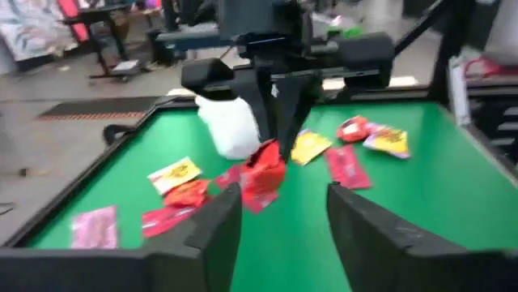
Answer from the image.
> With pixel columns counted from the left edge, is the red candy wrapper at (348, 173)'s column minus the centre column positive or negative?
positive
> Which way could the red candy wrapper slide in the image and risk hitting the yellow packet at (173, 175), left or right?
left
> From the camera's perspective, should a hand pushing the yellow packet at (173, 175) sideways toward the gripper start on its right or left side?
left
